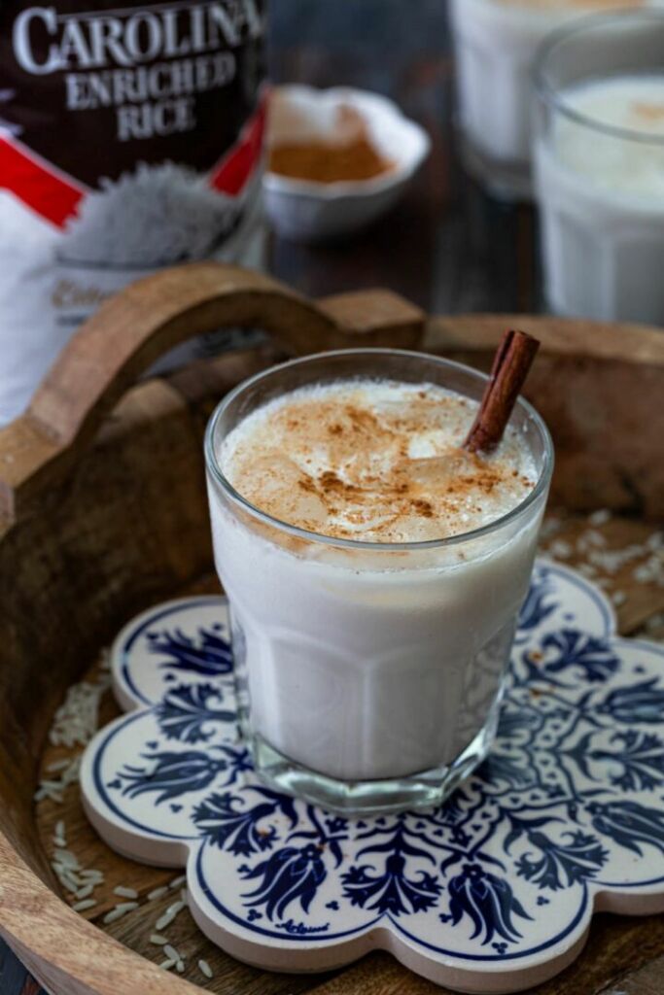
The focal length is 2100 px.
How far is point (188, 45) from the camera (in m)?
0.670
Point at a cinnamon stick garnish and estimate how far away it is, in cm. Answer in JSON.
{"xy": [502, 390], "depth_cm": 54.8}
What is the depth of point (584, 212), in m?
0.836
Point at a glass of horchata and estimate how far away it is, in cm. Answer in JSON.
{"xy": [372, 568], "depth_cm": 50.5}
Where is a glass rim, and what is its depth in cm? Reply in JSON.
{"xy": [374, 544], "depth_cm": 49.9}
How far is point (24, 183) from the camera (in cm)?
67.0
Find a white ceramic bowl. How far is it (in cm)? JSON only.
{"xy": [344, 195], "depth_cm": 89.5}
